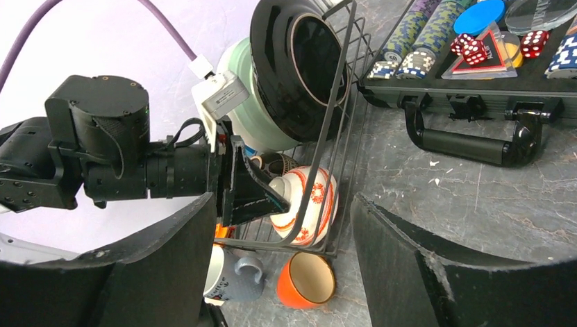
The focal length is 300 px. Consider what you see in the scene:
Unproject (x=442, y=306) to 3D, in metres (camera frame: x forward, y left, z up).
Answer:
(0.063, -0.032, -0.030)

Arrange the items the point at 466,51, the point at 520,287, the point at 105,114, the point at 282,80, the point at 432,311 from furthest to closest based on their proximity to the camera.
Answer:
1. the point at 282,80
2. the point at 466,51
3. the point at 105,114
4. the point at 432,311
5. the point at 520,287

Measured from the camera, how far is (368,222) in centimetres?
11.7

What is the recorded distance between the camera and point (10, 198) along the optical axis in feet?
0.867

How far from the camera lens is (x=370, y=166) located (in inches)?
16.65

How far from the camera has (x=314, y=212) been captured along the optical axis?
359mm

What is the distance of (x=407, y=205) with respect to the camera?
1.152 ft

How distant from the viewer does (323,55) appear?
0.434m

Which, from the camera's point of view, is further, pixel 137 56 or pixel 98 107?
pixel 137 56

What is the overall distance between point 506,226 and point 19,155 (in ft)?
1.403

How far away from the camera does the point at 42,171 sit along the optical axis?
0.252 metres

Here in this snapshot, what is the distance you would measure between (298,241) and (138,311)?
1.003 feet

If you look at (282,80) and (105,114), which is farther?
(282,80)

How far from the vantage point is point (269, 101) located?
0.381m

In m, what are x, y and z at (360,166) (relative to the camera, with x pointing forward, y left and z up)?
(0.436, -0.105, -0.004)

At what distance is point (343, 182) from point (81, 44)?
24.10 inches

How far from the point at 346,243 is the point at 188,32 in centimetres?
61.7

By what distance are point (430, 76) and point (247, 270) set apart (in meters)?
0.346

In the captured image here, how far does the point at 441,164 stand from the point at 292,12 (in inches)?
10.75

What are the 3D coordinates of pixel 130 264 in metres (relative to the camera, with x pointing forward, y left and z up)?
(0.067, 0.035, -0.023)

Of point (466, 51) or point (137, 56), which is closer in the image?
point (466, 51)

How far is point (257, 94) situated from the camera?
17.72 inches

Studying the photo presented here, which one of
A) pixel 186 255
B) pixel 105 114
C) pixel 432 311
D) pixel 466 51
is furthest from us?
pixel 466 51
